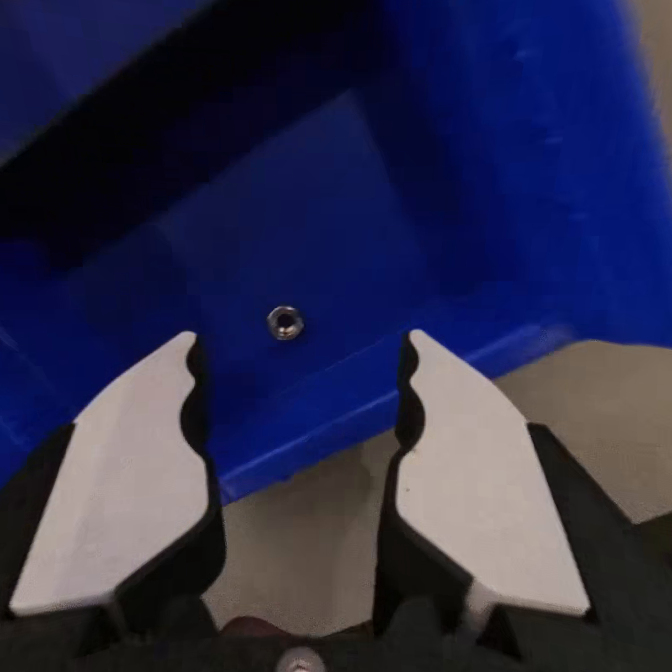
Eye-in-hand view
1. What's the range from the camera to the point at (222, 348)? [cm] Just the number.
22.5
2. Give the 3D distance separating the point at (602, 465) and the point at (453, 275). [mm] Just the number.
143
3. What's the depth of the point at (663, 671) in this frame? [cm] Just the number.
5.3
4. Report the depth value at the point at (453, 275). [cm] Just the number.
21.8
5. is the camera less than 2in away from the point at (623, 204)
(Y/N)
N
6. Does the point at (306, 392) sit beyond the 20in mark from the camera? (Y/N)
N
